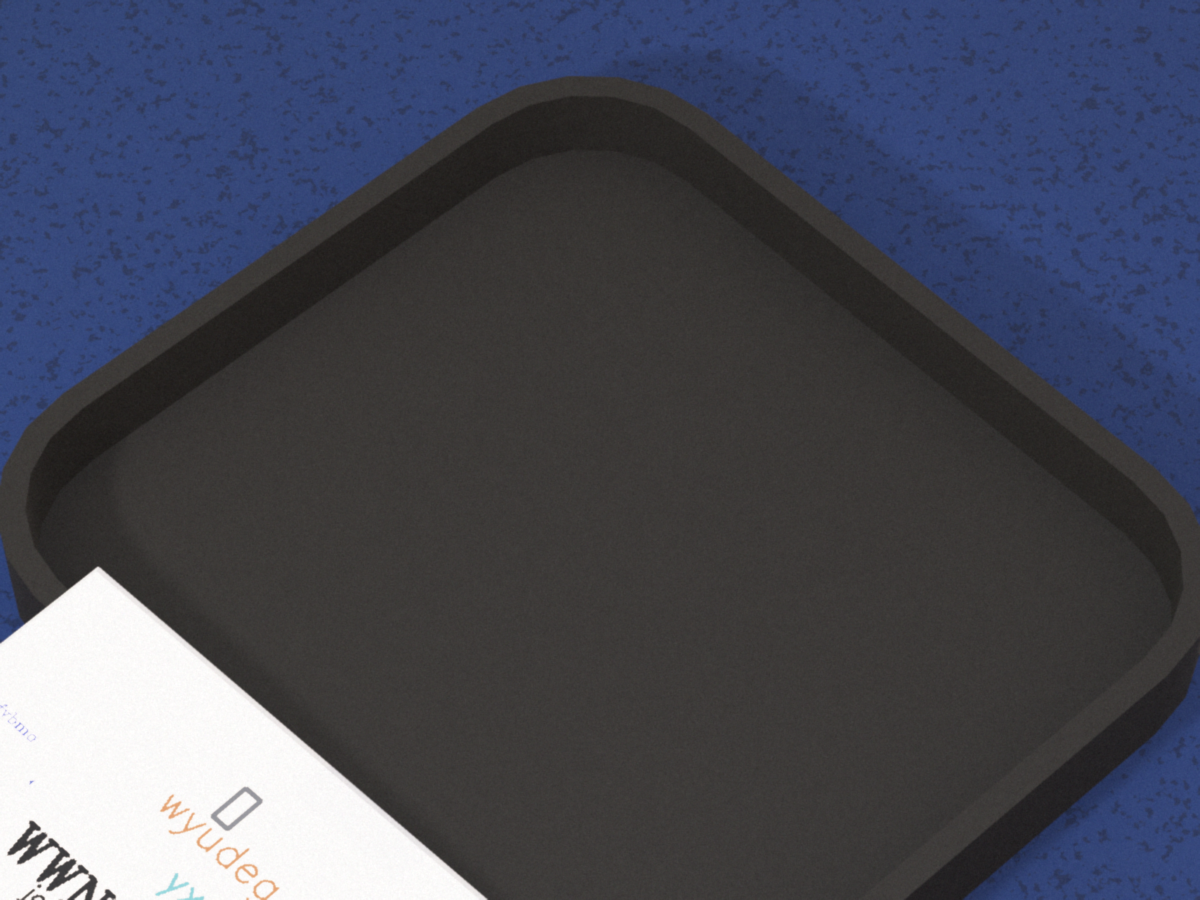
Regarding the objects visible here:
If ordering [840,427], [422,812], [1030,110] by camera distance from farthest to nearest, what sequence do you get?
[1030,110] > [840,427] > [422,812]

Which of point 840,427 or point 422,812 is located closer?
point 422,812

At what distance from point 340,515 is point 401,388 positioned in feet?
0.101

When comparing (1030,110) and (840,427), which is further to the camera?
(1030,110)

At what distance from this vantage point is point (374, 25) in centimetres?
77.8

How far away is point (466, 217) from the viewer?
74.4 cm

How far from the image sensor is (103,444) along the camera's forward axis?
2.327 ft

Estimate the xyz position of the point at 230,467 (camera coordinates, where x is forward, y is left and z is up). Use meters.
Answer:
(0.709, 0.068, -0.003)

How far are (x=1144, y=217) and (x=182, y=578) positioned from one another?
20.0 centimetres

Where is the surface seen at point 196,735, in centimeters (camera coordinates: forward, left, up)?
(34.2, 3.6, -2.5)

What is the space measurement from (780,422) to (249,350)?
10.1 centimetres

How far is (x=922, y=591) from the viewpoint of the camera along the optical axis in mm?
692

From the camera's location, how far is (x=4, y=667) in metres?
0.346

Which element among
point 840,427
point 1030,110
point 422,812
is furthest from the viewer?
point 1030,110

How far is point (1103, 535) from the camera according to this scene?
69.9 cm

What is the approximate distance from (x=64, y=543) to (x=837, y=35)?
192 mm

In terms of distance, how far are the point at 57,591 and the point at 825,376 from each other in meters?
0.149

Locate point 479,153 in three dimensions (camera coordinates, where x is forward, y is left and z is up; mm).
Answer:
(740, 23, 57)

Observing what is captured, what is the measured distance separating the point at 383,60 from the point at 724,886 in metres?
0.202

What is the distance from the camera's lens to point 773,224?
28.85 inches

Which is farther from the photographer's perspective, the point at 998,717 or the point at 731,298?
the point at 731,298

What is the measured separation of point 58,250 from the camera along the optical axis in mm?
744

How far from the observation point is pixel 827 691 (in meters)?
0.679
